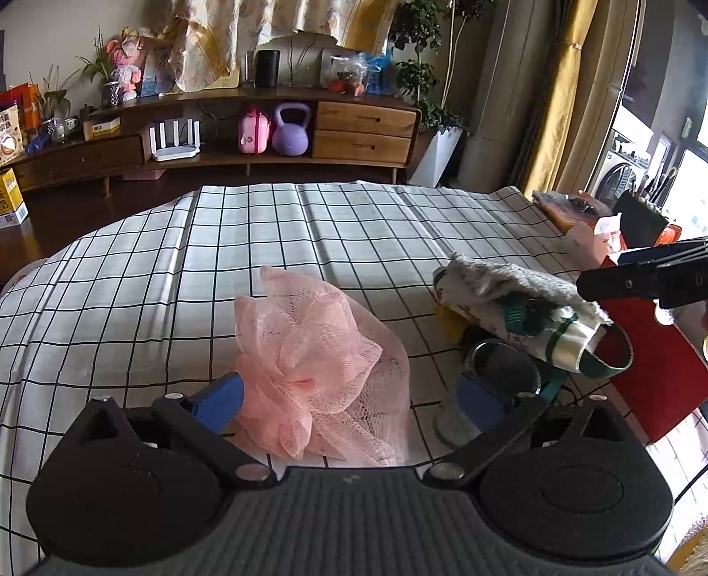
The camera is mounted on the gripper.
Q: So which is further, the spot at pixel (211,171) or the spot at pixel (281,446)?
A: The spot at pixel (211,171) is further away.
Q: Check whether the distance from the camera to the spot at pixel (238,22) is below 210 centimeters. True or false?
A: True.
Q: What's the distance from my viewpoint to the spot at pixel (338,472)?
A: Depth: 5.7 centimeters.
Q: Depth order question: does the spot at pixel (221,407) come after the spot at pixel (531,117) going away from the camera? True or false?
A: False.
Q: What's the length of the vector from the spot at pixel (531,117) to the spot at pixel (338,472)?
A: Around 186.1 centimeters.
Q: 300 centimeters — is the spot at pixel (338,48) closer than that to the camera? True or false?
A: True.
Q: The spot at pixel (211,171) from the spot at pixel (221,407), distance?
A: Close to 172.1 centimeters.
